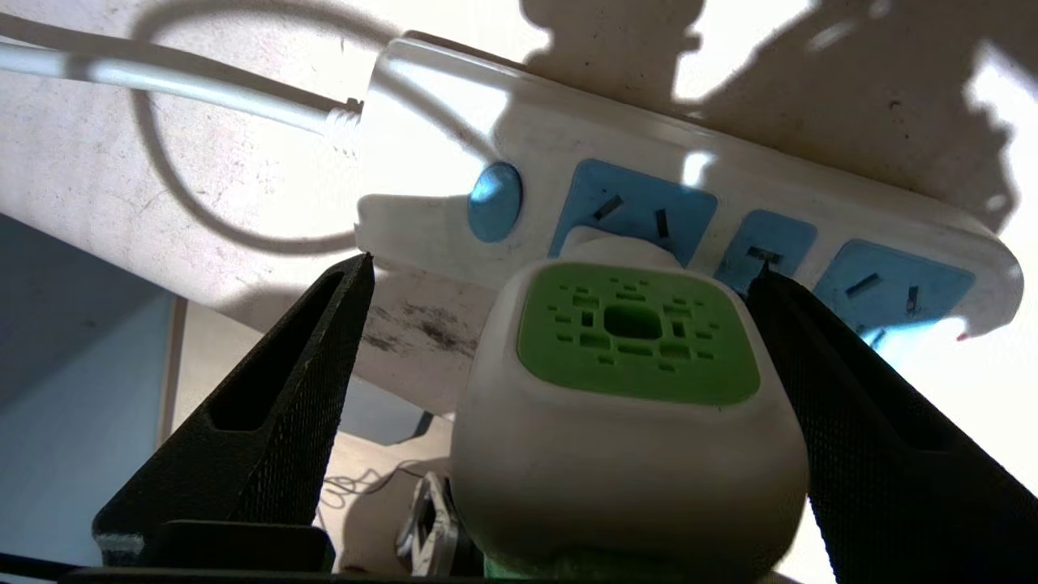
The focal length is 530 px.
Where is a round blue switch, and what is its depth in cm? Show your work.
Position in the image: (494, 202)
Endpoints: (494, 163), (494, 242)
Apparent span = 242 - 163 = 79 px
True span ≈ 2.0 cm
Depth = focal length * true span / apparent span = 530 * 2.0 / 79 = 13.4 cm
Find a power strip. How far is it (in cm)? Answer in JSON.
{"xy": [731, 203], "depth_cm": 12.6}
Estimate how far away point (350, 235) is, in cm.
17.1
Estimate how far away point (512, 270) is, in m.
0.141
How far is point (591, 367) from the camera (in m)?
0.077
